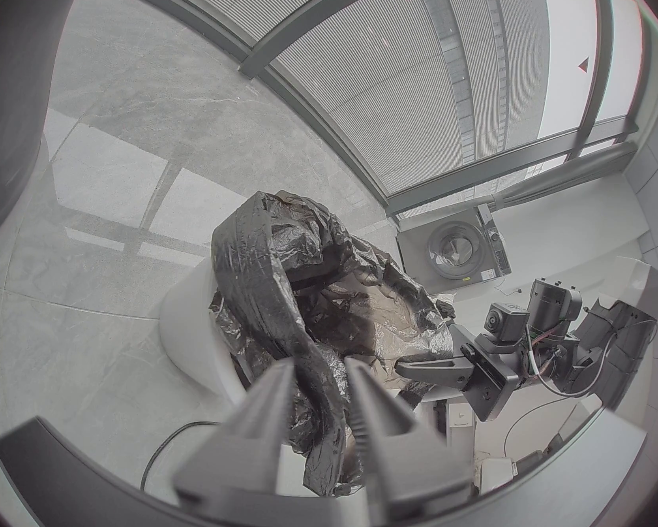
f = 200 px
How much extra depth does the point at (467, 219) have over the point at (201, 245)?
~108.5 cm
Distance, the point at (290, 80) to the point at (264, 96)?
~22.1 cm
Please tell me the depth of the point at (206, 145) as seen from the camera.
~37.7 cm
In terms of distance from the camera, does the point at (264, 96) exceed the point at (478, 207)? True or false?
false
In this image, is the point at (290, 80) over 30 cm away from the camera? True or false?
true
